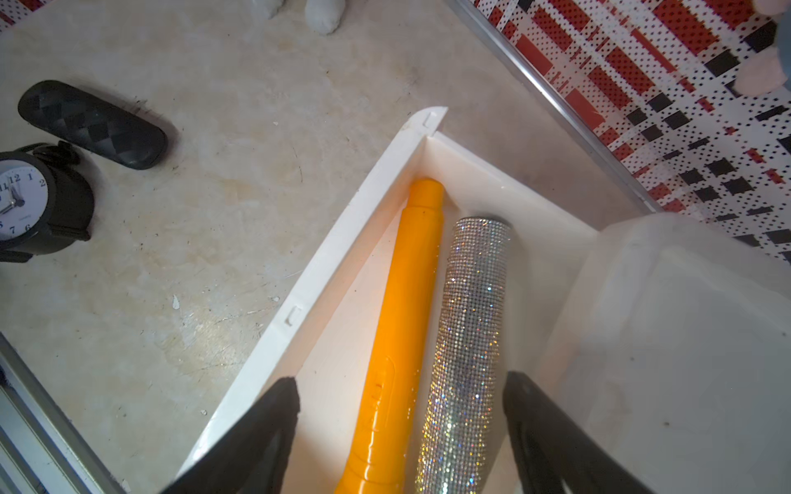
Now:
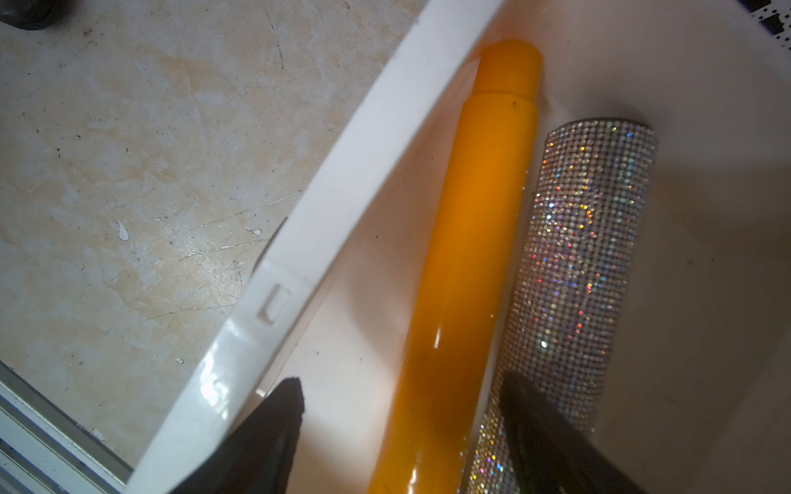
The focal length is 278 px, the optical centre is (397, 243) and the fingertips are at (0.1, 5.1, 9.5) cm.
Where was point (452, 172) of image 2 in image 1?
[394, 252]
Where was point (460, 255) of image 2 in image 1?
[400, 300]
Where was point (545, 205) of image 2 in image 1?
[454, 265]
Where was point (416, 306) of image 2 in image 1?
[376, 333]
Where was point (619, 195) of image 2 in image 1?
[491, 259]
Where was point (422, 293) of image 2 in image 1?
[378, 324]
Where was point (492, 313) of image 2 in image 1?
[422, 333]
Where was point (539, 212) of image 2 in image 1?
[451, 269]
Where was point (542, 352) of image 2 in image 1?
[455, 363]
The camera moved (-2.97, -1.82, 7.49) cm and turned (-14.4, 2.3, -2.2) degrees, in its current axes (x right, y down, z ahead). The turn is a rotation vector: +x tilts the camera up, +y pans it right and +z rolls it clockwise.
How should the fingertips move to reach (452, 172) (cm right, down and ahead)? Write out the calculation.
Same point in image 1: (394, 252)
Lens distortion: small
With the camera's turn undone = (394, 252) rotated by (14.4, -2.3, 2.2) degrees = (384, 181)
Disparity in x = 384 - 452 = -68 px
Pixels from centre = 384 - 397 = -13 px
Depth = (focal length * move right - pixels from centre * move ahead) / disparity = (278 * (-2.97) - (-13) * 7.49) / (-68) = (-825.66 - (-97.37)) / (-68) = -728.29 / (-68) = 10.7 cm
Right of the camera ≈ 2.1 cm
Down from the camera ≈ -2.5 cm
Offset = (right, down, depth) - fingertips = (2.1, -2.5, 10.7) - (0.1, 5.1, 9.5) = (2.0, -7.6, 1.2) cm
Between the fingers? no
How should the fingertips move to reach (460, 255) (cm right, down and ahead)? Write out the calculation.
Same point in image 1: (400, 300)
Lens distortion: small
With the camera's turn undone = (400, 300) rotated by (14.4, -2.3, 2.2) degrees = (388, 229)
Disparity in x = 388 - 460 = -72 px
Pixels from centre = 388 - 397 = -9 px
Depth = (focal length * move right - pixels from centre * move ahead) / disparity = (278 * (-2.97) - (-9) * 7.49) / (-72) = (-825.66 - (-67.41)) / (-72) = -758.25 / (-72) = 10.5 cm
Right of the camera = (x - centre x) * depth / focal length = (460 - 397) * 10.5 / 278 = 2.4 cm
Down from the camera = (y - centre y) * depth / focal length = (255 - 243) * 10.5 / 278 = 0.5 cm
Offset = (right, down, depth) - fingertips = (2.4, 0.5, 10.5) - (0.1, 5.1, 9.5) = (2.3, -4.6, 1.0) cm
Between the fingers? no
